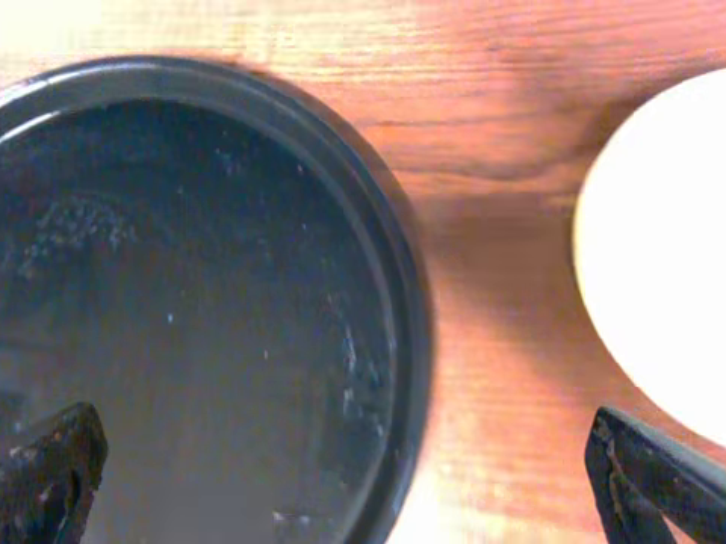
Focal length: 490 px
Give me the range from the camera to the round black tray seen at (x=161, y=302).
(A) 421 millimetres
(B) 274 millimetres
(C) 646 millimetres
B

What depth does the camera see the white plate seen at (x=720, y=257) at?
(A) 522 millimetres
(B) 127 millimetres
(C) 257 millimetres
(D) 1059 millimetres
C

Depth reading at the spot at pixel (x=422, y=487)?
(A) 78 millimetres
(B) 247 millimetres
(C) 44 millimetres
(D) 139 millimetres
B

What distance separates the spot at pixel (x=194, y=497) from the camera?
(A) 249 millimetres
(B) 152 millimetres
A

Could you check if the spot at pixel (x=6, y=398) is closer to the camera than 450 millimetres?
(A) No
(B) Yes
B

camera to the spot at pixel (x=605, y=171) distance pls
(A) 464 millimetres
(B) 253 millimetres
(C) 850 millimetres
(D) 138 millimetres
B

